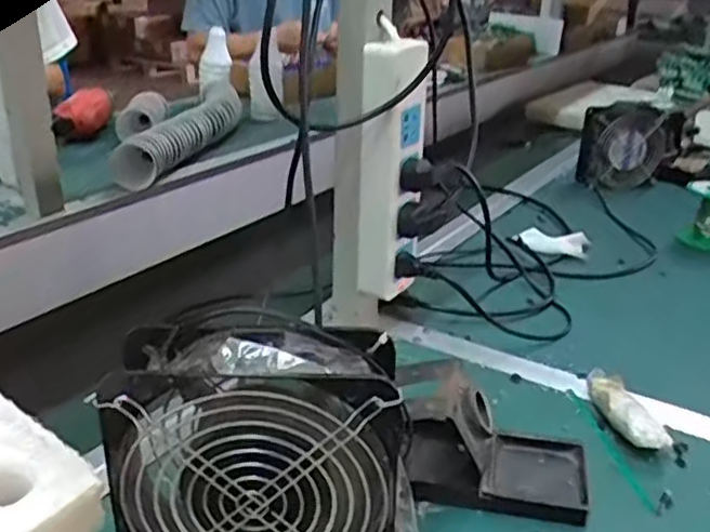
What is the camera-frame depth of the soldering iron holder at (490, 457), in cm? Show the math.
Edge pixels: (405, 460), (586, 460)
Physical size across the view ≈ 12.1 cm
Apparent size = 586 - 405 = 181 px
Focal length ≈ 730 px
Distance from the camera = focal length * physical size / apparent size = 730 * 12.1 / 181 = 48.8 cm
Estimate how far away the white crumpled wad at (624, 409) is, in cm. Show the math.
Edge pixels: (592, 369), (666, 449)
Physical size across the view ≈ 8.4 cm
Apparent size = sqrt((666 - 592)^2 + (449 - 369)^2) = 109 px
Distance from the camera = focal length * physical size / apparent size = 730 * 8.4 / 109 = 56.3 cm
